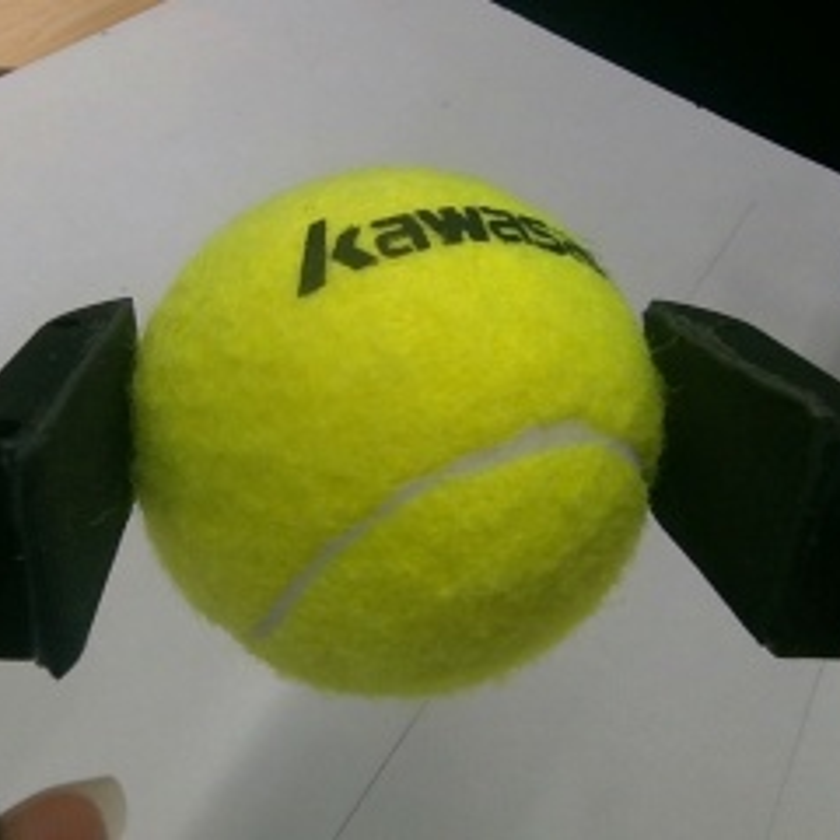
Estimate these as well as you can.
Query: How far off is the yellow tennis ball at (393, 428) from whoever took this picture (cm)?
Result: 6.5 centimeters
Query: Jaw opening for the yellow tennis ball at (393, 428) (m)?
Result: 0.055 meters
